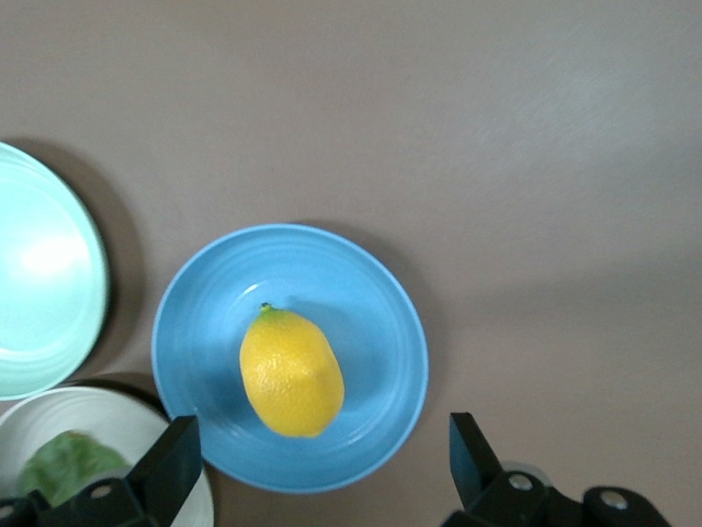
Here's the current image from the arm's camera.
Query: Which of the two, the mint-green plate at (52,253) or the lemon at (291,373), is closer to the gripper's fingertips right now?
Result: lemon
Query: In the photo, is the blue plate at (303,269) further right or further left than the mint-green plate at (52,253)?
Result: right
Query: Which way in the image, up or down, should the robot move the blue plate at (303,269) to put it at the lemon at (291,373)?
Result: down
